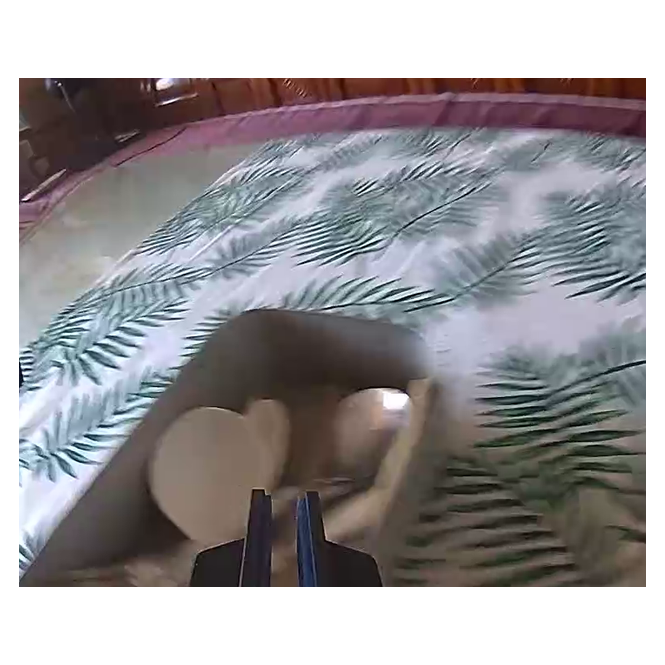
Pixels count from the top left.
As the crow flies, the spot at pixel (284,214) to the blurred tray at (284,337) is 24.8 centimetres.
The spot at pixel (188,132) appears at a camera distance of 142.0 centimetres.
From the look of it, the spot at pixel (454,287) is 33.1 centimetres from the camera.
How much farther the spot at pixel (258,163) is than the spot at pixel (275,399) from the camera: 34.8 centimetres.
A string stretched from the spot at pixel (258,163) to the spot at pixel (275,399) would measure 43.3 centimetres.
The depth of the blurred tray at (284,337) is 26.5 centimetres.
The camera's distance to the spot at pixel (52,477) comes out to 27.7 centimetres.
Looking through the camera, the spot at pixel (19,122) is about 148.5 centimetres away.
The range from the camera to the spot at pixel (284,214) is 48.3 centimetres.
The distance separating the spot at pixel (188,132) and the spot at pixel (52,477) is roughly 136.1 centimetres.
